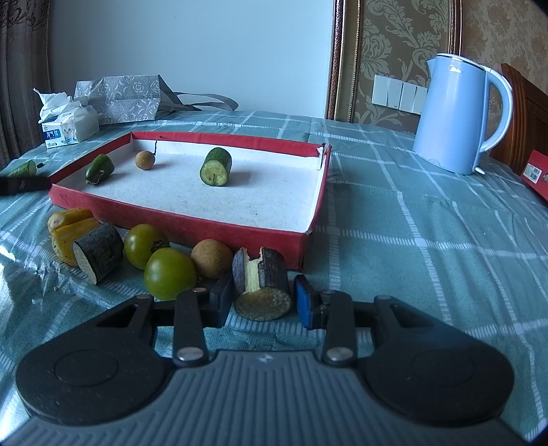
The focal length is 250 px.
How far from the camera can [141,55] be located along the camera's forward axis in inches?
27.95

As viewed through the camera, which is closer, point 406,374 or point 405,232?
point 406,374

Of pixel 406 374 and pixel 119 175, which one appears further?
pixel 119 175

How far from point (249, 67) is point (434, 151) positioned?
58.4 cm

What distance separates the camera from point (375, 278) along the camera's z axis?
0.178 m

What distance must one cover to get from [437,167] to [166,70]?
859 millimetres

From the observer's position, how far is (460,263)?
18.7cm

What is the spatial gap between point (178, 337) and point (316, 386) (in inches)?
1.55

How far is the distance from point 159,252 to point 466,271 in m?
0.256

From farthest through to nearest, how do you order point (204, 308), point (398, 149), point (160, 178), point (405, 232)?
point (398, 149), point (160, 178), point (405, 232), point (204, 308)

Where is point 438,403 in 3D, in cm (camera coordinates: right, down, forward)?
(3.6, 3.8, 3.2)

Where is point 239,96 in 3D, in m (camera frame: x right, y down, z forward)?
(-0.081, -0.389, 0.752)

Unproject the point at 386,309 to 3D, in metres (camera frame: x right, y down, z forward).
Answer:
(0.041, 0.031, 0.074)

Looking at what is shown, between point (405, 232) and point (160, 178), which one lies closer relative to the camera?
point (405, 232)

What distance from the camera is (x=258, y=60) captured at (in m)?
0.678

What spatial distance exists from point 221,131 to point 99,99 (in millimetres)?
374

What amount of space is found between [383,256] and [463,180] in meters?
0.325

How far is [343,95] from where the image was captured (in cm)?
63.8

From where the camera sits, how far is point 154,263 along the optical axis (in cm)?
14.6

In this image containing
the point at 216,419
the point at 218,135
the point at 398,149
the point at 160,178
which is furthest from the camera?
the point at 398,149

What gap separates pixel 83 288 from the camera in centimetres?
15.1

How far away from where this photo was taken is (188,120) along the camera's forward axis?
55.0 centimetres

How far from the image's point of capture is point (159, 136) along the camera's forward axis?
1.194ft
